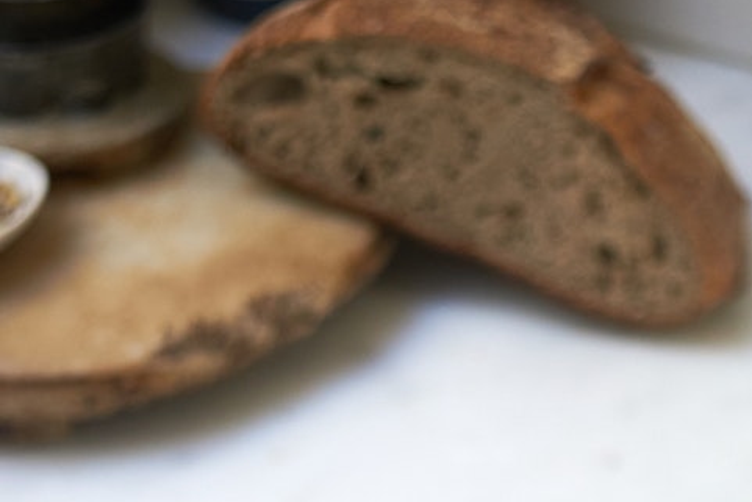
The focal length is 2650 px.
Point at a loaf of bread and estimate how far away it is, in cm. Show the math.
Pixel: (491, 139)
Edges: (243, 41), (744, 243)
Size in the image = √((744 - 243)² + (243 - 41)²) = 540 px
Real size ≈ 21.8 cm
Distance from the camera = focal length × real size / size in the image = 2650 × 21.8 / 540 = 107.0 cm
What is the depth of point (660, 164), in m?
1.044
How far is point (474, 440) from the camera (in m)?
1.037
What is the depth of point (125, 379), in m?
1.018
